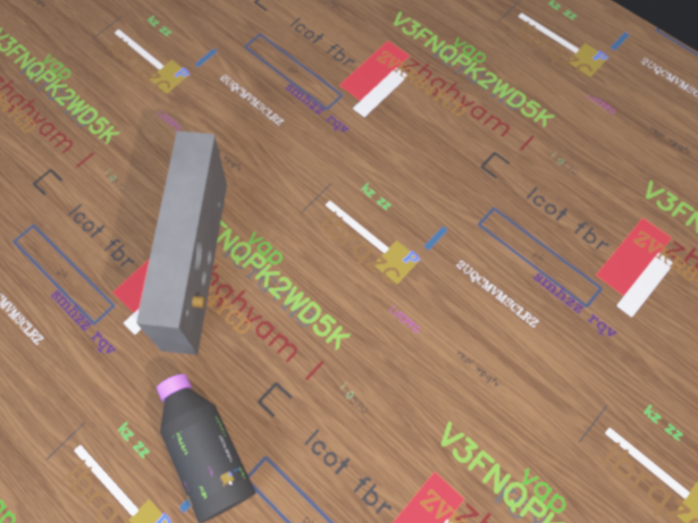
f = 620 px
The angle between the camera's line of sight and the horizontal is 68 degrees.
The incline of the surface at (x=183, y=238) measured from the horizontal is 0 degrees.
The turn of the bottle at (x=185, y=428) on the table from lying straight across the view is 61 degrees.
